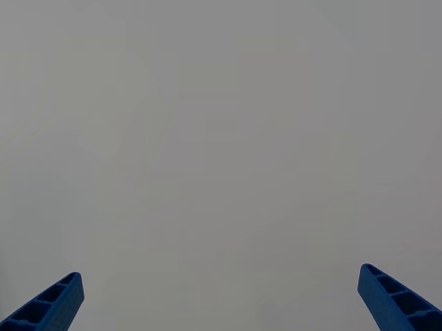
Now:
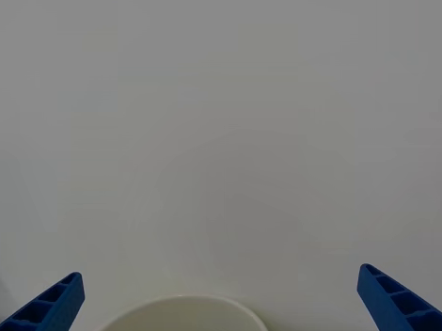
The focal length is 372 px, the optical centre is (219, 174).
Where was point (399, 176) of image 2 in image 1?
out of view
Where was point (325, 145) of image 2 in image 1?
out of view
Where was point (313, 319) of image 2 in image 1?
out of view
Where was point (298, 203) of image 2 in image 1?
out of view
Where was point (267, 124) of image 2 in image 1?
out of view
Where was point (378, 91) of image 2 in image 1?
out of view
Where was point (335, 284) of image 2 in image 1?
out of view
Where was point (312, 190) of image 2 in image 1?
out of view
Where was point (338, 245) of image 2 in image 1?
out of view
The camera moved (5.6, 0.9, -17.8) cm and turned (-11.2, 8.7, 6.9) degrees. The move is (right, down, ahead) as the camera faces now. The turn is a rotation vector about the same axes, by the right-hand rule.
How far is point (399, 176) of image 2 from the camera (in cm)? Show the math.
In image 1: out of view, so can't triangulate
Depth ≈ 29.4 cm
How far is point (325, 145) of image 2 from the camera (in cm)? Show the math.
In image 1: out of view, so can't triangulate
Depth ≈ 32.0 cm
